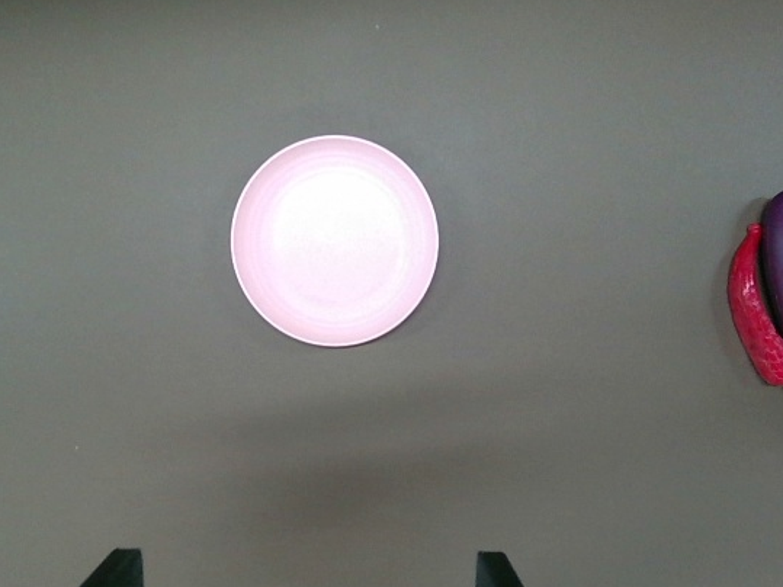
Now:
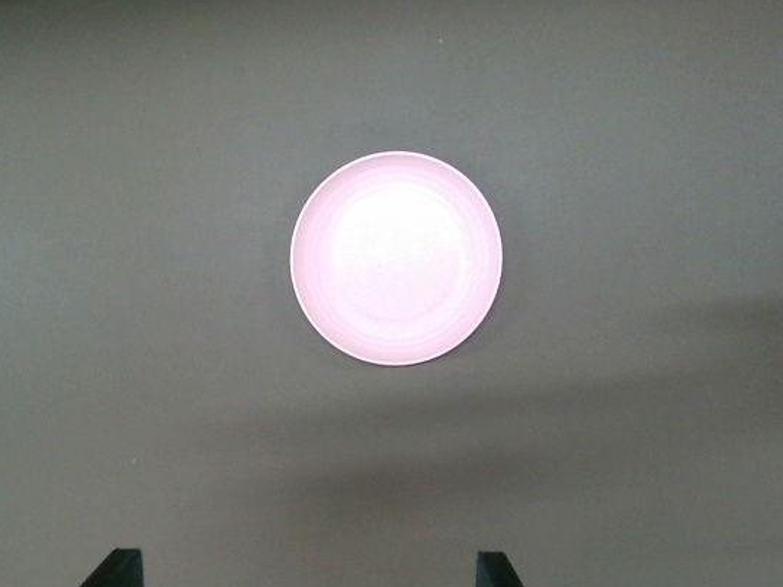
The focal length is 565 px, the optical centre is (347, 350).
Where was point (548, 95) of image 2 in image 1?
[480, 81]
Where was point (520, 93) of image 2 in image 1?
[454, 80]
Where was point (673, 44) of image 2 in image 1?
[596, 34]
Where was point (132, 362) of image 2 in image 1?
[73, 349]
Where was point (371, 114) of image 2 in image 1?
[309, 98]
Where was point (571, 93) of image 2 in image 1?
[502, 80]
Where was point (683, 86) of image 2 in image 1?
[606, 75]
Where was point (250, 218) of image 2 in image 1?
[191, 202]
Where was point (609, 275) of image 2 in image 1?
[541, 256]
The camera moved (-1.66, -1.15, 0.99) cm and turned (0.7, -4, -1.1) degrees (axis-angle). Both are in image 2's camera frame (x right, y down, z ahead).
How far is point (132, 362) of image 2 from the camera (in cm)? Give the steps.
In image 1: (73, 349)
Lens distortion: small
Corrected for the turn = (73, 349) rotated by (-0.7, 4, 1.1) degrees = (120, 351)
Parallax in x = 120 - 132 = -12 px
Pixels from centre = 120 - 347 = -227 px
Depth = (focal length × move right - pixels from centre × move ahead) / parallax = (565 × (-1.66) - (-227) × 0.99) / (-12) = (-937.9 - (-224.73)) / (-12) = -713.17 / (-12) = 59.4 cm
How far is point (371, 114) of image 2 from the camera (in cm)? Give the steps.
In image 1: (309, 98)
Lens distortion: small
Corrected for the turn = (309, 98) rotated by (-0.7, 4, 1.1) degrees = (353, 106)
Parallax in x = 353 - 371 = -18 px
Pixels from centre = 353 - 347 = 6 px
Depth = (focal length × move right - pixels from centre × move ahead) / parallax = (565 × (-1.66) - 6 × 0.99) / (-18) = (-937.9 - 5.94) / (-18) = -943.84 / (-18) = 52.4 cm
